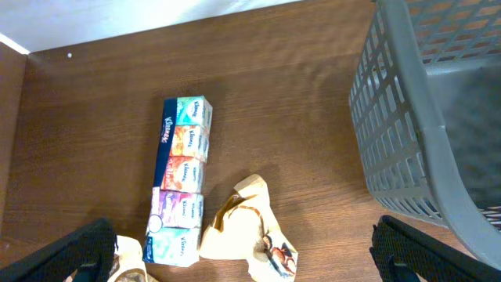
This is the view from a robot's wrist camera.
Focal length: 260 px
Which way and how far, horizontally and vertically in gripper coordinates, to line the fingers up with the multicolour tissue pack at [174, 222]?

0.114 m to the left, 0.203 m down

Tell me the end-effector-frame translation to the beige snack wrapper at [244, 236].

0.010 m to the left, 0.226 m down, 0.212 m forward

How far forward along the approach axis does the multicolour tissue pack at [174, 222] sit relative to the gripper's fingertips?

0.216 m

